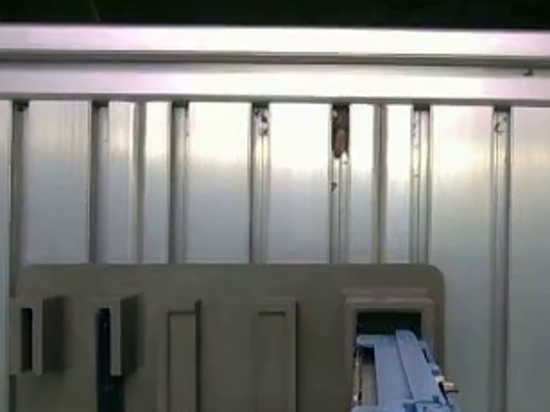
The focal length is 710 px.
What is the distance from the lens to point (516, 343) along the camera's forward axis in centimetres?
33.8

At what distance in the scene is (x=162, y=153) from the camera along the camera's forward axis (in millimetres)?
363

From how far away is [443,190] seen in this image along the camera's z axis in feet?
1.13

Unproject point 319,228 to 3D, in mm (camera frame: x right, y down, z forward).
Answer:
(23, 11, 352)

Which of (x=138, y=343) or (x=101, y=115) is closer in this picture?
(x=138, y=343)

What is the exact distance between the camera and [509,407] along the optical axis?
0.34m

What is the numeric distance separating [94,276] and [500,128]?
0.21m

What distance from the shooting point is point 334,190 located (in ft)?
1.17

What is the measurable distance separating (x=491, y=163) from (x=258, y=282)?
12.8 centimetres

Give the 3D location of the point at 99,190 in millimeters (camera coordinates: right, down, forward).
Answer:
(-86, -7, 369)

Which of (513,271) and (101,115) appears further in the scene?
(101,115)

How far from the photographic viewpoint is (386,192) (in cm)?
34.9

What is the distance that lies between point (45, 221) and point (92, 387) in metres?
0.09

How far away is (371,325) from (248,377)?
0.07 m

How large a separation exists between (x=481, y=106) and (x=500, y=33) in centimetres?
3.7

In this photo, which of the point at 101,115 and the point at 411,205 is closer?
the point at 411,205

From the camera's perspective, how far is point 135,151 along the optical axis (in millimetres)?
366

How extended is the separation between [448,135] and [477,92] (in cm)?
2.6

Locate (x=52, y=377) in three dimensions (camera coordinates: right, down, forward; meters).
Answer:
(-0.107, 0.083, 0.357)

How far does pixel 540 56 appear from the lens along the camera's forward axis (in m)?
0.34

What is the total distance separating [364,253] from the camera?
348 mm
